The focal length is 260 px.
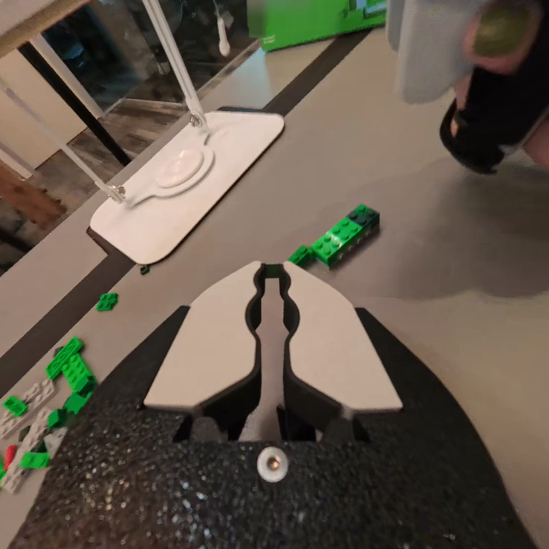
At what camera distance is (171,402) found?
2.47 inches

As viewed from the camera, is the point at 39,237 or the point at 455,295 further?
the point at 39,237

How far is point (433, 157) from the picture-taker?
203mm

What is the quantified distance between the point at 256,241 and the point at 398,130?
0.157 m

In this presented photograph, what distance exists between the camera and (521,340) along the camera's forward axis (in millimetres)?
124

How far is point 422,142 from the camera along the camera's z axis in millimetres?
215

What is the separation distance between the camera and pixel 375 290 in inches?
6.33

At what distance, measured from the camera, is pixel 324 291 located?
0.342ft

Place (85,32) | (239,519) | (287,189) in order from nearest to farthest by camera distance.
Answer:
(239,519) < (287,189) < (85,32)

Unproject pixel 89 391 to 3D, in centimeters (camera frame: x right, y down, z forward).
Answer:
(-13.6, 8.6, 18.5)

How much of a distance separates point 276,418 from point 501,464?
0.319 ft

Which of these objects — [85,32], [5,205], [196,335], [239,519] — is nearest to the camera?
[239,519]

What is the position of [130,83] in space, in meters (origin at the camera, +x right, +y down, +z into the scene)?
(-1.701, -2.237, 3.130)

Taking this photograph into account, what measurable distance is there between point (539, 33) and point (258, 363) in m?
0.129

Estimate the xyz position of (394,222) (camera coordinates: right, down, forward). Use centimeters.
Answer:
(8.3, -3.5, 18.3)

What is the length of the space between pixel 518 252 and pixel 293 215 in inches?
5.67

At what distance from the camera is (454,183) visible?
0.605 ft

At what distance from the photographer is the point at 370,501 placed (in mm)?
44

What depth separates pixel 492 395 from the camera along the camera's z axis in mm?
117

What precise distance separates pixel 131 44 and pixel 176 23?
1.076 m

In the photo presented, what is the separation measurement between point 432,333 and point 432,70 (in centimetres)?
11.7

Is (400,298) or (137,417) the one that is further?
(400,298)
